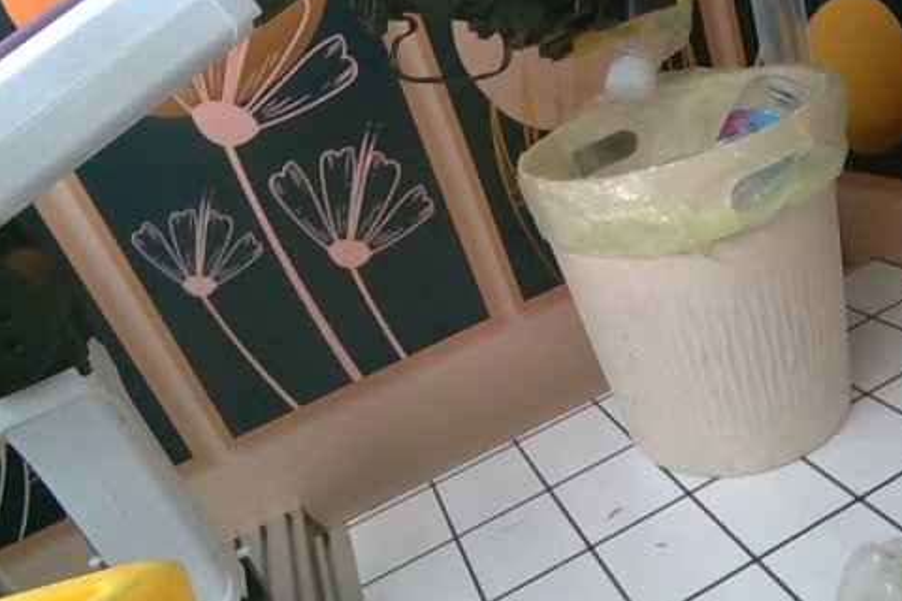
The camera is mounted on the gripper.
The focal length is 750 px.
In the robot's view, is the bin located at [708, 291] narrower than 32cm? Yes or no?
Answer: Yes.
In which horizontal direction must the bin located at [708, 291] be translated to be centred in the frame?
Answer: Left.
